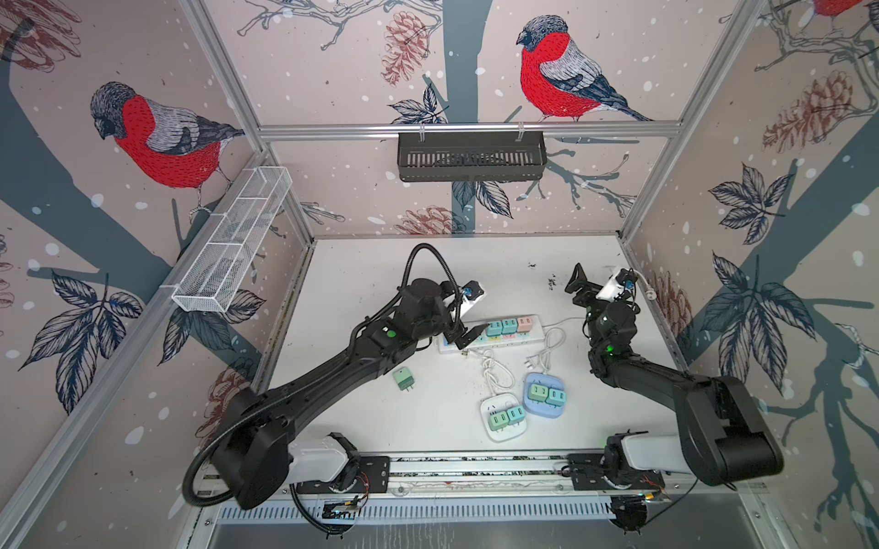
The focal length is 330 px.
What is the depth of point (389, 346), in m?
0.562
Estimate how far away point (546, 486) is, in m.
0.737
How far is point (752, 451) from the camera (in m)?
0.426
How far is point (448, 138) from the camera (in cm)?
94.8
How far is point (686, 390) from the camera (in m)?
0.460
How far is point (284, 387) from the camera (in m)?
0.454
